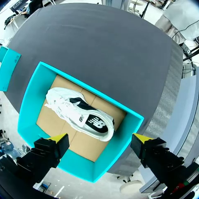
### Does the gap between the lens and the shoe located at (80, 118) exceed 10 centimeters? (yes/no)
yes

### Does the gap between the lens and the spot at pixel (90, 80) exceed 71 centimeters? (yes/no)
no

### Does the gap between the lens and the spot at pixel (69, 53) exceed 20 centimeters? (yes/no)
yes

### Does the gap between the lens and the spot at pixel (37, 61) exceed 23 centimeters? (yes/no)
yes

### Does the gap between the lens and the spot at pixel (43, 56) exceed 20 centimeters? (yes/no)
yes

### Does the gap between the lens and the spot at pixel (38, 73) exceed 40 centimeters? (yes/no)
no

